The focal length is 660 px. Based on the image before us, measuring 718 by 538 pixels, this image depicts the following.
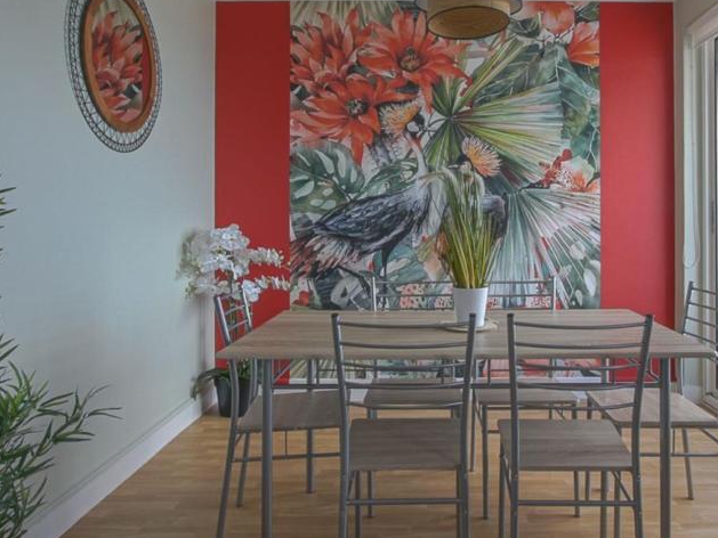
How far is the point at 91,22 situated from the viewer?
2.80 meters

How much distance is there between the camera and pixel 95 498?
2.98 m

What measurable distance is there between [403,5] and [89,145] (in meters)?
2.26

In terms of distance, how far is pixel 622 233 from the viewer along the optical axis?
4.17m

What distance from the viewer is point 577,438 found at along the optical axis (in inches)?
85.3

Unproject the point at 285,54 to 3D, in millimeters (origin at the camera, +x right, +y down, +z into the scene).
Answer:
(-470, -1410, 4302)

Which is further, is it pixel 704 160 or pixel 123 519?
pixel 704 160

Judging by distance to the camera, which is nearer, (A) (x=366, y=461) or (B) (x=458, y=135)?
(A) (x=366, y=461)

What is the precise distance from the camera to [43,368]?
254 cm

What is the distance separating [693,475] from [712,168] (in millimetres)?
1825

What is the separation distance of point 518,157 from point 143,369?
2.50m

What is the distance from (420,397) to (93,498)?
4.58 feet

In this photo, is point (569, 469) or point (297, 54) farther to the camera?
point (297, 54)

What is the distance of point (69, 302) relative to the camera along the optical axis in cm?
270

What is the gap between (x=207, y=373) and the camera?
13.4ft

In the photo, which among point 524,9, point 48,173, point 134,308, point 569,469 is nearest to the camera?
point 569,469

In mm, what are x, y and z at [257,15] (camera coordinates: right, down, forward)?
(-660, -1673, 4323)

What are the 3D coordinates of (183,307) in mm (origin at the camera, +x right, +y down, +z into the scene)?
(-971, 201, 3911)

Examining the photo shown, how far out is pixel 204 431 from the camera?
3.94 metres

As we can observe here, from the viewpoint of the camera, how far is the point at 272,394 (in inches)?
90.3

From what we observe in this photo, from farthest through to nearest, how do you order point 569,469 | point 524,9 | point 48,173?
point 524,9, point 48,173, point 569,469

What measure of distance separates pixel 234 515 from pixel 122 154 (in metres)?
1.64

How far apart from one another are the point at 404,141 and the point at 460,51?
27.1 inches
